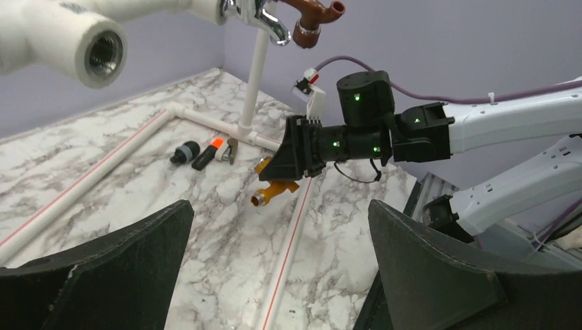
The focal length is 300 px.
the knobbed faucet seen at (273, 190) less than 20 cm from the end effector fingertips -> no
